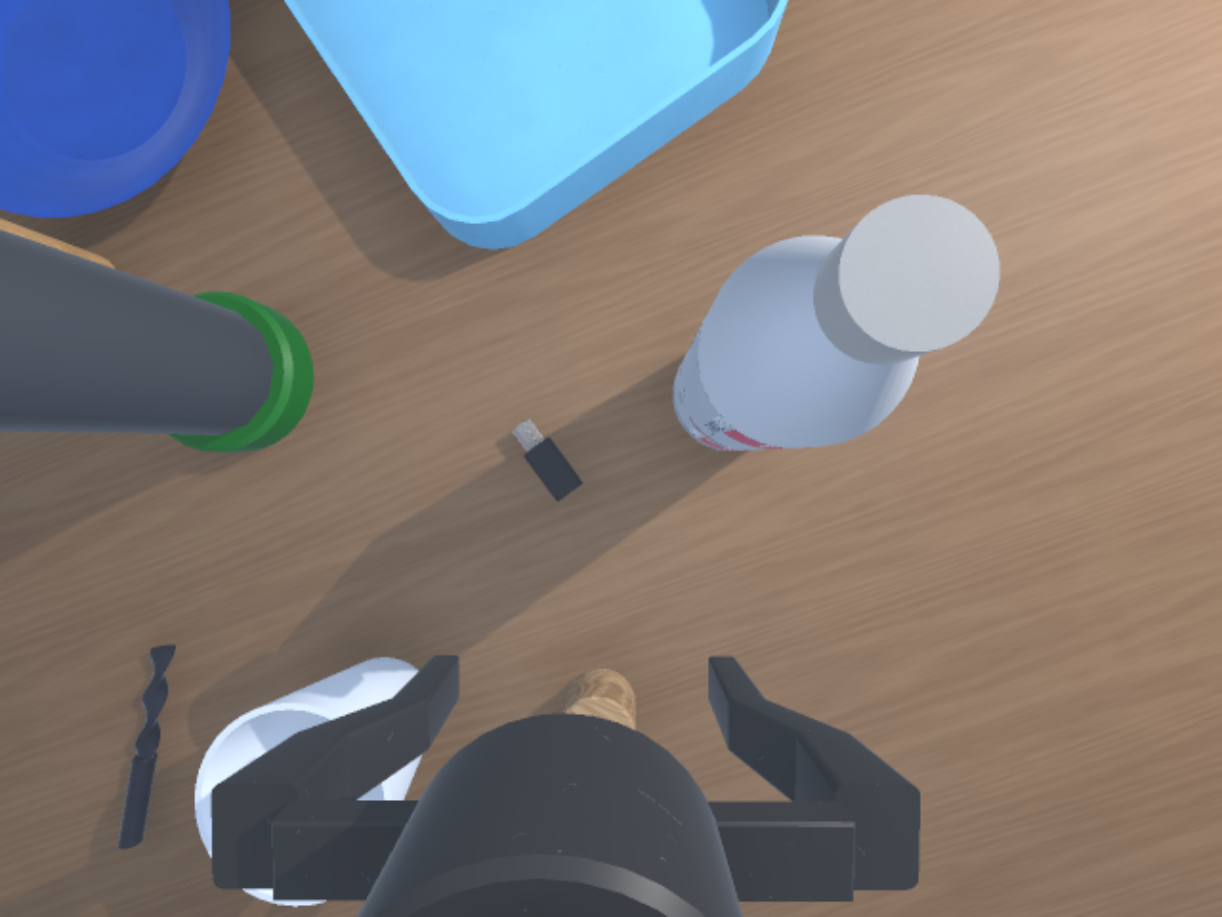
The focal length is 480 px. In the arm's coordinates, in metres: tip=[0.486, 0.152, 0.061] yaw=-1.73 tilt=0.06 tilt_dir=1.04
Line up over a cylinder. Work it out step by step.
Cylinder: pixel (602, 696)
Going straight down, the gripper lands at: (605, 582)
Gap right in the picture ≈ 0.001 m
Gap up in the picture ≈ -0.049 m
Picture right, in the arm's axes = (cos(yaw), sin(yaw)) = (cos(-1.73), sin(-1.73)) = (-0.159, -0.987)
Picture up, in the arm's axes = (-sin(yaw), cos(yaw)) = (0.987, -0.159)
Move = gap right · picture right + gap up · picture up = 0.001 · (-0.159, -0.987) + (-0.049) · (0.987, -0.159) = (-0.049, 0.007) m
Goal = tip + move = (0.486, 0.152) + (-0.049, 0.007) = (0.437, 0.159) m
Length of the move = √((-0.049)² + 0.007²) = 0.049 m
Lined up to begin with (within 0.02 m)? 0.049 ≥ 0.02, so no
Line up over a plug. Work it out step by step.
Plug: pixel (547, 461)
Going straight down, the gripper lands at: (605, 582)
Gap right in the picture ≈ -0.031 m
Gap up in the picture ≈ 0.070 m
Picture right, in the arm's axes = (cos(yaw), sin(yaw)) = (cos(-1.73), sin(-1.73)) = (-0.159, -0.987)
Picture up, in the arm's axes = (-sin(yaw), cos(yaw)) = (0.987, -0.159)
Move = gap right · picture right + gap up · picture up = -0.031 · (-0.159, -0.987) + 0.070 · (0.987, -0.159) = (0.074, 0.019) m
Goal = tip + move = (0.486, 0.152) + (0.074, 0.019) = (0.560, 0.171) m
Length of the move = √(0.074² + 0.019²) = 0.076 m
Lined up to begin with (within 0.02 m)? 0.076 ≥ 0.02, so no
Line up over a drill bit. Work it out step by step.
Drill bit: pixel (146, 753)
Going straight down, the gripper lands at: (605, 582)
Gap right in the picture ≈ -0.269 m
Gap up in the picture ≈ -0.103 m
Picture right, in the arm's axes = (cos(yaw), sin(yaw)) = (cos(-1.73), sin(-1.73)) = (-0.159, -0.987)
Picture up, in the arm's axes = (-sin(yaw), cos(yaw)) = (0.987, -0.159)
Move = gap right · picture right + gap up · picture up = -0.269 · (-0.159, -0.987) + (-0.103) · (0.987, -0.159) = (-0.059, 0.282) m
Goal = tip + move = (0.486, 0.152) + (-0.059, 0.282) = (0.427, 0.434) m
Length of the move = √((-0.059)² + 0.282²) = 0.288 m
Lined up to begin with (within 0.02 m)? 0.288 ≥ 0.02, so no
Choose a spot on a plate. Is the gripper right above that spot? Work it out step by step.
Plate: pixel (102, 96)
Going straight down, the gripper lands at: (605, 582)
Gap right in the picture ≈ -0.300 m
Gap up in the picture ≈ 0.284 m
Picture right, in the arm's axes = (cos(yaw), sin(yaw)) = (cos(-1.73), sin(-1.73)) = (-0.159, -0.987)
Picture up, in the arm's axes = (-sin(yaw), cos(yaw)) = (0.987, -0.159)
Move = gap right · picture right + gap up · picture up = -0.300 · (-0.159, -0.987) + 0.284 · (0.987, -0.159) = (0.328, 0.251) m
Goal = tip + move = (0.486, 0.152) + (0.328, 0.251) = (0.814, 0.403) m
Length of the move = √(0.328² + 0.251²) = 0.413 m
Lined up (within 0.02 m)? 0.413 ≥ 0.02, so no
